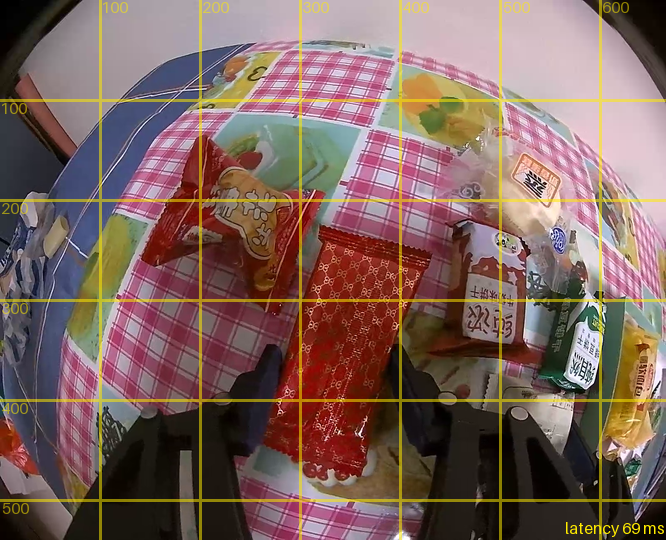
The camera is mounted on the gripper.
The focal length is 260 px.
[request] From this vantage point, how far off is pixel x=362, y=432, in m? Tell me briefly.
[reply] 0.103 meters.
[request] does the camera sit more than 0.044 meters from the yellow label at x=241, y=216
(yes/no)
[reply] Yes
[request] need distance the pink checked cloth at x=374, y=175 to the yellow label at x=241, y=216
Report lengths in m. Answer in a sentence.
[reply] It comes to 0.097 meters.
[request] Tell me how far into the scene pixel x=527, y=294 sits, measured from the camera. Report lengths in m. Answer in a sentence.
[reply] It's roughly 0.129 meters from the lens.
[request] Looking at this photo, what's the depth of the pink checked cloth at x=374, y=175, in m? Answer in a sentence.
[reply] I'd say 0.153 meters.
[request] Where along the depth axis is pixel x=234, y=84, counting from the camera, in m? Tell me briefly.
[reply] 0.192 meters, roughly.
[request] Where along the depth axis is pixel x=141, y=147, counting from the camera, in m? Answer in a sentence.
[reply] The depth is 0.176 meters.
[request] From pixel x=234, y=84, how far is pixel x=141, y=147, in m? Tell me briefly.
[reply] About 0.117 meters.
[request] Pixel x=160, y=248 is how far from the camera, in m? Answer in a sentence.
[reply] Its depth is about 0.096 meters.
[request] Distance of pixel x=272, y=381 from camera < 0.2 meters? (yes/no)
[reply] Yes
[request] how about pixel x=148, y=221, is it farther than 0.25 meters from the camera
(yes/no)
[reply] No
